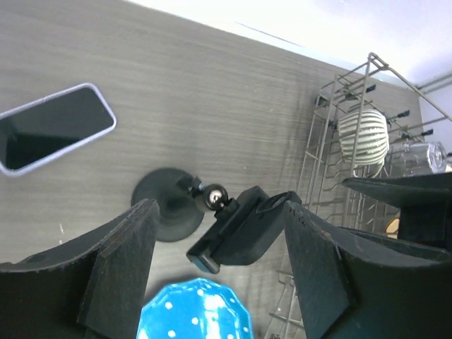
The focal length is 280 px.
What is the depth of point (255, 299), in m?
0.46
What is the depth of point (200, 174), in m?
0.46
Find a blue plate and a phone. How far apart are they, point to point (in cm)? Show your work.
Blue plate: pixel (198, 308), depth ≈ 40.7 cm
Phone: pixel (41, 130), depth ≈ 35.7 cm
Offset in the image plane ≈ 32.5 cm
Depth offset = 40.7 - 35.7 = 5.0 cm
Distance = √(offset in the image plane² + depth offset²) = √(32.5² + 5.0²) = 32.9 cm
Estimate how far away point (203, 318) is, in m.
0.41
